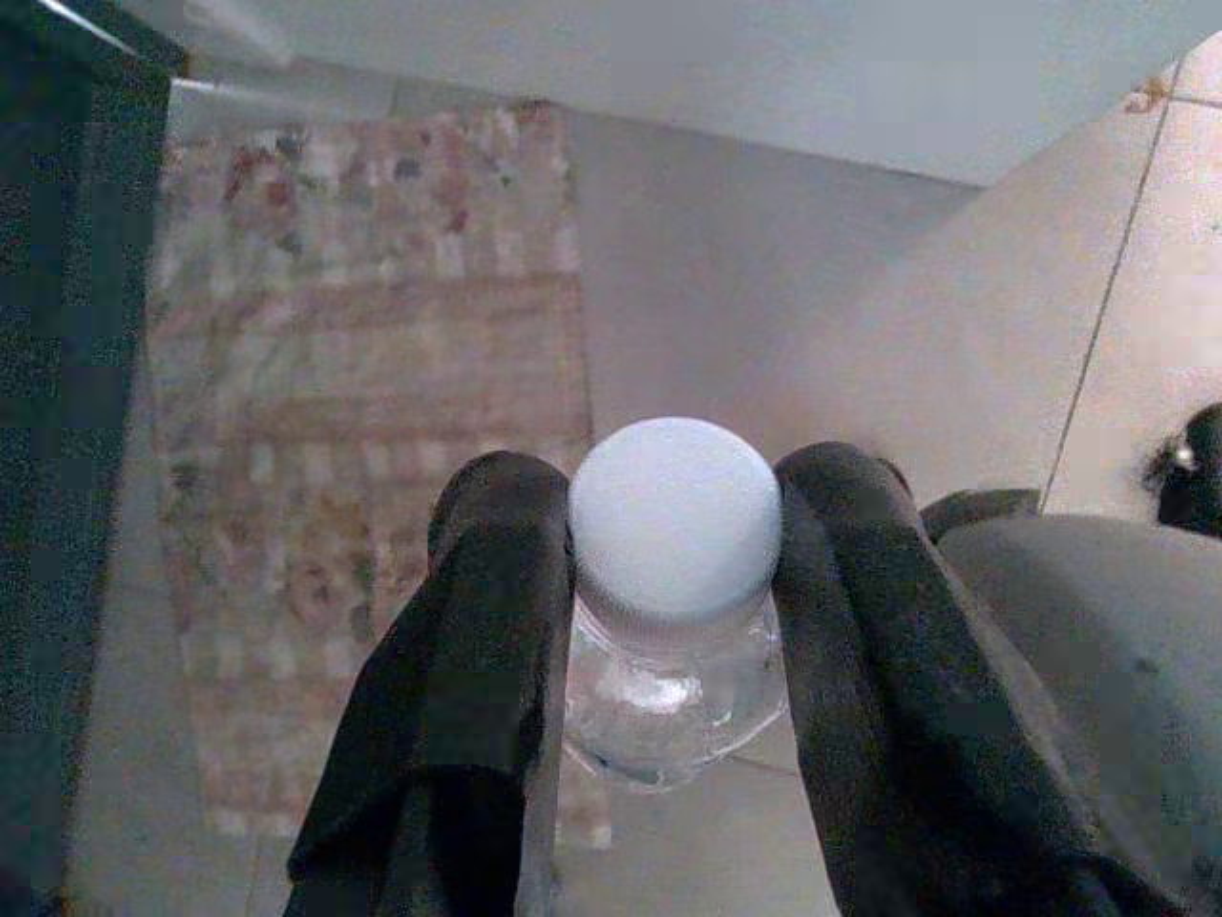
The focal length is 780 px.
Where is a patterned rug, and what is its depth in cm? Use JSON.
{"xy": [361, 419], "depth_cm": 66.4}
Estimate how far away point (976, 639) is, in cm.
6.1
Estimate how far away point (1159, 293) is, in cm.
57.3
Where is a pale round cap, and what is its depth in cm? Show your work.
Position in the image: (676, 522)
Edge pixels: (674, 419), (674, 644)
Size in pixels = 644 - 419 = 225 px
True size ≈ 2.7 cm
Distance = focal length × true size / size in pixels = 780 × 2.7 / 225 = 9.4 cm
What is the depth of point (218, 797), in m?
0.739
